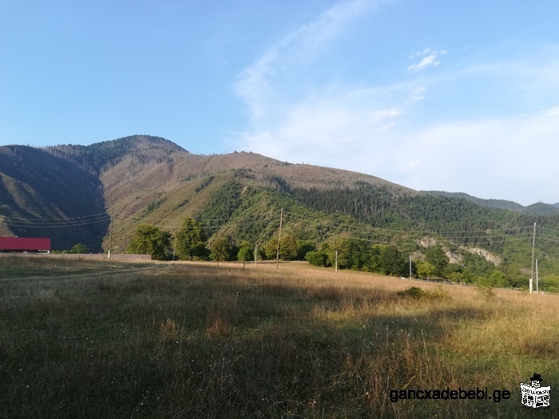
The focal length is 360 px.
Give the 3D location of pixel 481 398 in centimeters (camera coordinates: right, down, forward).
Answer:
(247, 231, 439)

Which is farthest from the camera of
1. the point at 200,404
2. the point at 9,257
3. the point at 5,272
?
the point at 9,257

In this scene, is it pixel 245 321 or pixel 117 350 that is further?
pixel 245 321

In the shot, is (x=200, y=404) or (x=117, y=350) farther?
(x=117, y=350)

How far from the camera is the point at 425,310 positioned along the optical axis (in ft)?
37.6

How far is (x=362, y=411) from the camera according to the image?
13.0ft

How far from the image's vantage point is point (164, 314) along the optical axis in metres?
8.81

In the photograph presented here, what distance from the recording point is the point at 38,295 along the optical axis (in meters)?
11.2

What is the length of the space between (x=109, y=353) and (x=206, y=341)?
1730mm

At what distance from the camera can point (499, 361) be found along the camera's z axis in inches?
237

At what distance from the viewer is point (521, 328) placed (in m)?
8.32

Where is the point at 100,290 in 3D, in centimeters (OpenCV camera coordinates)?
(-693, 312, 1391)

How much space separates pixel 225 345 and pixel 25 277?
19.9 meters

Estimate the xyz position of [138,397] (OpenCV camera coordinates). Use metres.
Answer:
(-1.68, 2.25, 4.29)

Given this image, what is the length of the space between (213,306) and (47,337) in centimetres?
432

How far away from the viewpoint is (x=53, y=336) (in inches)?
265

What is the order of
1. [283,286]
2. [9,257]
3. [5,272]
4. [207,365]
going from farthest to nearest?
[9,257]
[5,272]
[283,286]
[207,365]

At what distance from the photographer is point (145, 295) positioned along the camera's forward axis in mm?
12297

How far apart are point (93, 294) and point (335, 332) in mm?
9216

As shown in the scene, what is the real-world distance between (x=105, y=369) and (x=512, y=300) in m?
18.3

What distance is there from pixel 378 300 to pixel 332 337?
23.3 feet

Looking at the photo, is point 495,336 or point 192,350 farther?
point 495,336

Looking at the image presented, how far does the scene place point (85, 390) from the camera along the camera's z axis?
425 centimetres
